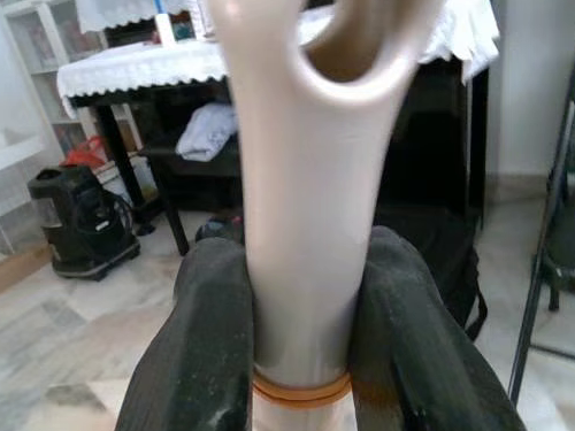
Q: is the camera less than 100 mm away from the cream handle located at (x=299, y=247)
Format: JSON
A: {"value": true}
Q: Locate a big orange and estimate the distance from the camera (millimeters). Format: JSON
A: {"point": null, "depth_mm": null}
